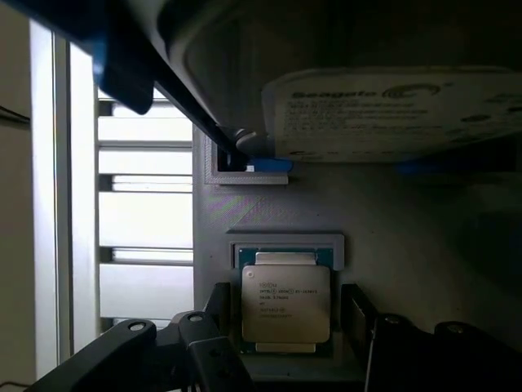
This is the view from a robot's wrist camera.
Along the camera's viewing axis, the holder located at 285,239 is 15 cm out.
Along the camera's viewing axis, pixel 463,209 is 16 cm out.
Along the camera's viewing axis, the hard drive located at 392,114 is 6 cm out.
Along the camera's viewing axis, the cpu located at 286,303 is 15 cm out.
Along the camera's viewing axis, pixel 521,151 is 12 cm out.
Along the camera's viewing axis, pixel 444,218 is 16 cm out.
